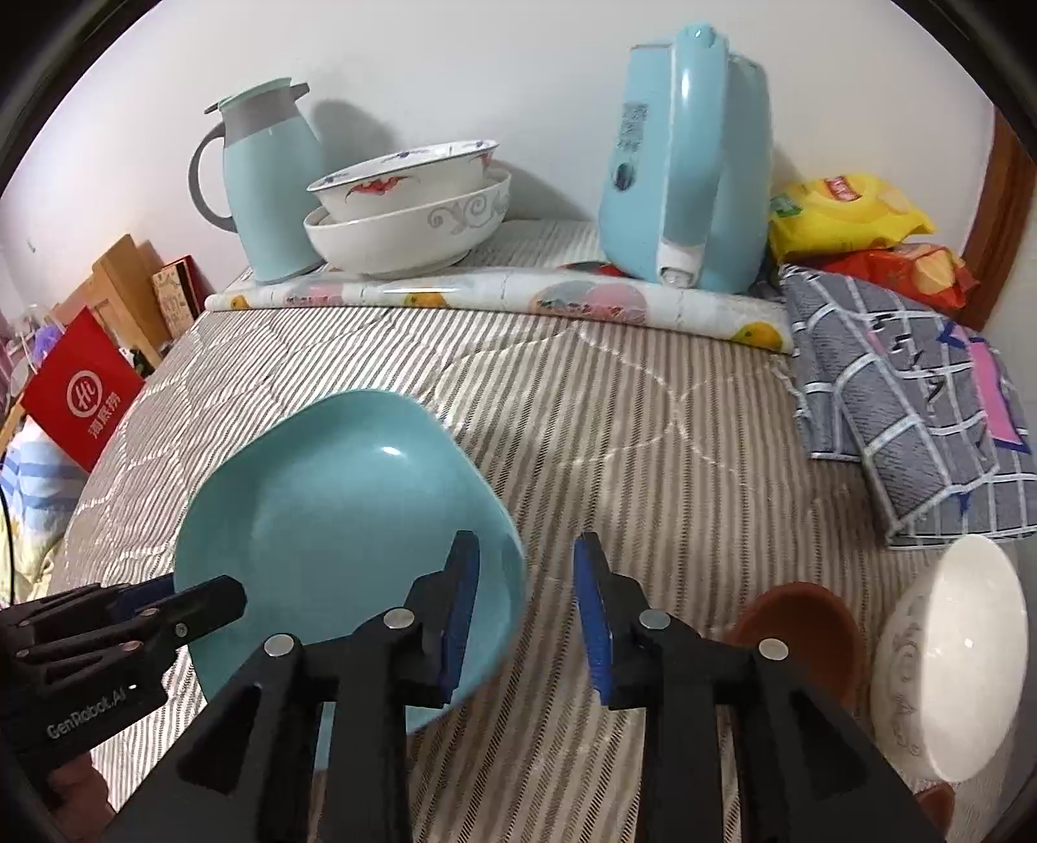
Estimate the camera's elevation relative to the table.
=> 17.9 cm
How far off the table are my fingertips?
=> 5.3 cm
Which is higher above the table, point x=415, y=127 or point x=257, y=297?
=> point x=415, y=127
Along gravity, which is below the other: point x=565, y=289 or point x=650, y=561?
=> point x=650, y=561
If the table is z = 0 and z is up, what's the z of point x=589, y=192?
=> 3.0 cm
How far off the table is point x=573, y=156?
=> 7.3 cm
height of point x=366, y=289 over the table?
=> 2.1 cm
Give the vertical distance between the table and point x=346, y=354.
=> 0.0 cm
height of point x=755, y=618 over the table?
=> 2.8 cm
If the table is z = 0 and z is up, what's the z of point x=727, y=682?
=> 10.1 cm
